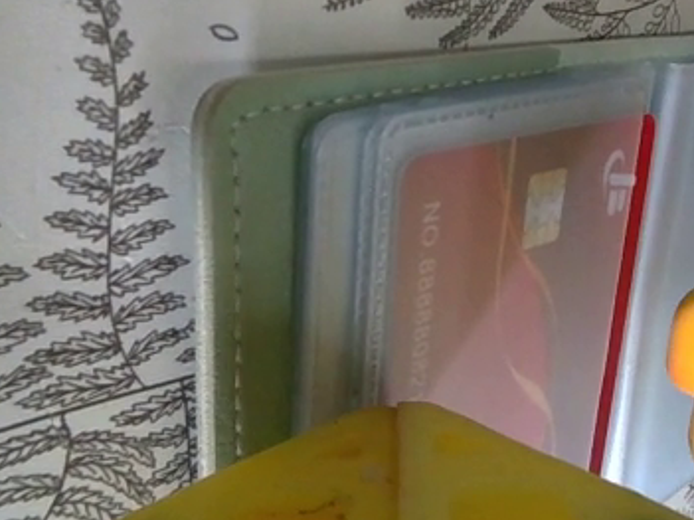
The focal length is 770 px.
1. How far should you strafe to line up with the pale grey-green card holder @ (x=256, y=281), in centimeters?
About 1.6cm left.
